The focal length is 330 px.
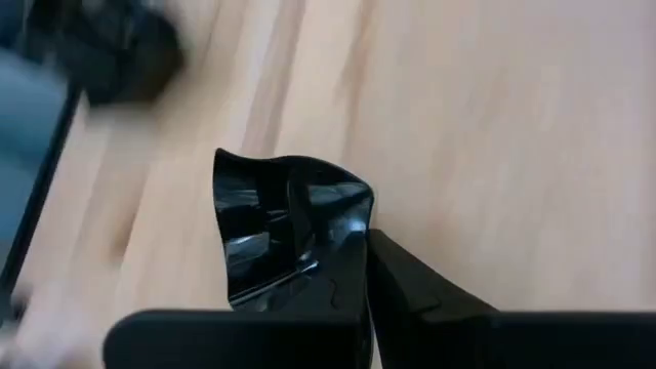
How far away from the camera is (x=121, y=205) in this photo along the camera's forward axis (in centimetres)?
23.1

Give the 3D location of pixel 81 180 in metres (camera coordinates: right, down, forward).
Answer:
(-0.189, -0.004, 0.249)

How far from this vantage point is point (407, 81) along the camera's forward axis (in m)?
0.19

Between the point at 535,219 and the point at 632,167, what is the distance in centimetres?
4.9

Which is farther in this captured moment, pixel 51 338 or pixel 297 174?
pixel 51 338

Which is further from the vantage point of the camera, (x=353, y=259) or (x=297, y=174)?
(x=297, y=174)

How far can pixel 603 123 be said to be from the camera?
0.16 m

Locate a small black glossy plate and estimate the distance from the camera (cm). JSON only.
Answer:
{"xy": [273, 209], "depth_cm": 13.1}

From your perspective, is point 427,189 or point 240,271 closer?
point 240,271

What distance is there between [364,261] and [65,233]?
259mm

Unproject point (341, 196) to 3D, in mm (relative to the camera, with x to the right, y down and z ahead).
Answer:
(5, 4, 122)

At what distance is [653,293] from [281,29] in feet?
0.82

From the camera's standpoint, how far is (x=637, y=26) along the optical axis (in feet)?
0.54

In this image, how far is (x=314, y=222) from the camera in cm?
12.4

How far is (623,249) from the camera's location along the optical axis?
0.14 m

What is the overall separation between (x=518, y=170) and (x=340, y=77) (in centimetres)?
11.5

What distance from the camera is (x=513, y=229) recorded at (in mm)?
159

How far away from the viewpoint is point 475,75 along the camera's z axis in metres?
0.18
